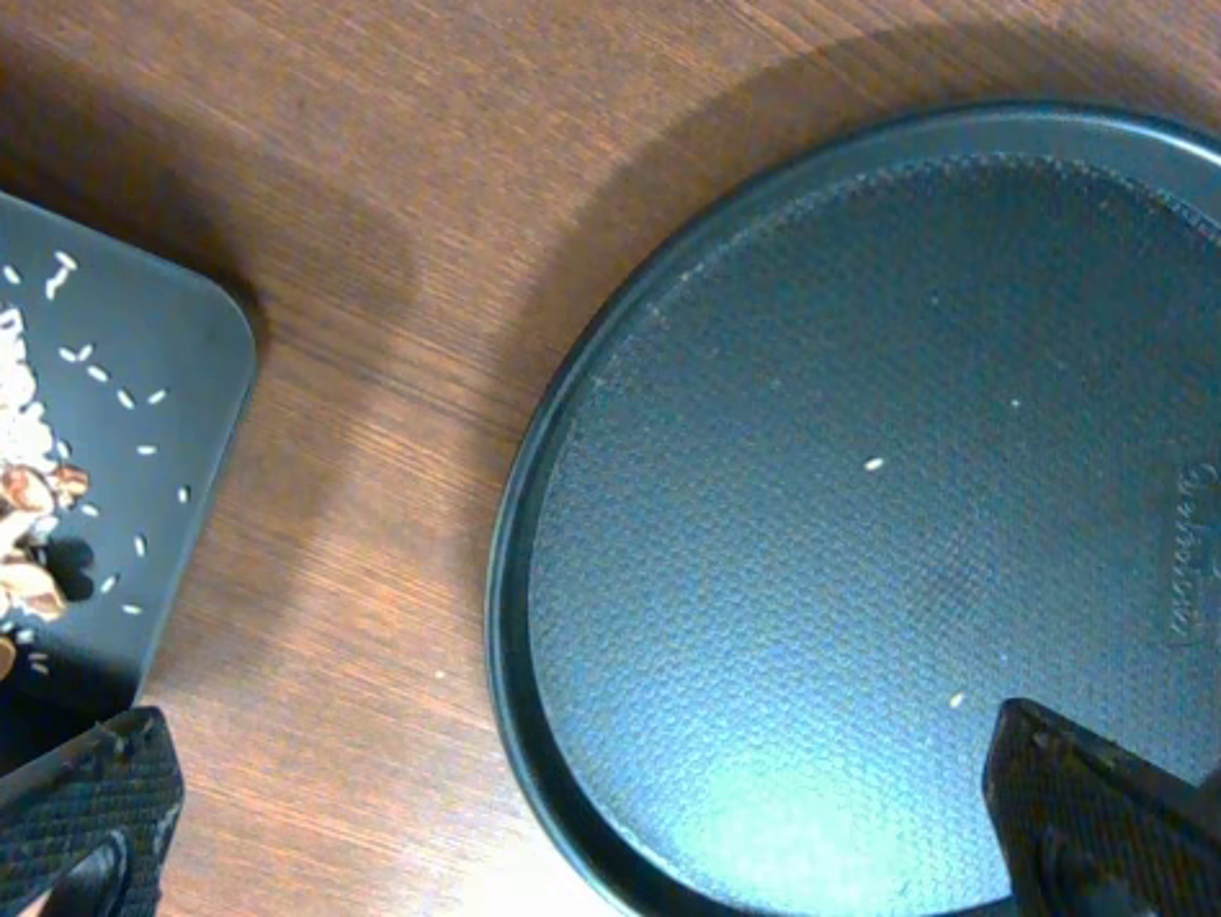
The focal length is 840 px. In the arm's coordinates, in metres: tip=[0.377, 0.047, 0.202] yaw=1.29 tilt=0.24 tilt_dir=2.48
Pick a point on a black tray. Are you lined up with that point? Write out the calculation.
Black tray: pixel (962, 454)
Going straight down, the gripper lands at: (536, 417)
Gap right in the picture ~ 0.163 m
Gap up in the picture ~ -0.017 m
Picture right, in the arm's axes = (cos(yaw), sin(yaw)) = (cos(1.29), sin(1.29)) = (0.277, 0.961)
Picture up, in the arm's axes = (-sin(yaw), cos(yaw)) = (-0.961, 0.277)
Move = gap right * picture right + gap up * picture up = 0.163 * (0.277, 0.961) + (-0.017) * (-0.961, 0.277) = (0.061, 0.152) m
Target = tip + move = (0.377, 0.047) + (0.061, 0.152) = (0.438, 0.199) m
Distance to move = sqrt(0.061**2 + 0.152**2) = 0.164 m
Lined up (within 0.02 m)? 0.164 >= 0.02, so no
